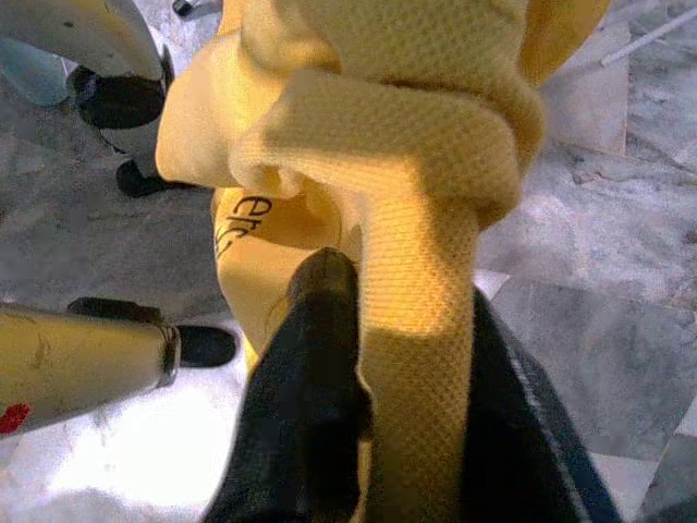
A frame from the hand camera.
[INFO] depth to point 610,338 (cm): 86.7
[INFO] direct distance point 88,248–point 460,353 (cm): 81.9
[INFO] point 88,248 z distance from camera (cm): 74.1
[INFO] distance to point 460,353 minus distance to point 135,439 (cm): -65.3
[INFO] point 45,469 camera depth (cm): 68.8
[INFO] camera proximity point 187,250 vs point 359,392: point 359,392
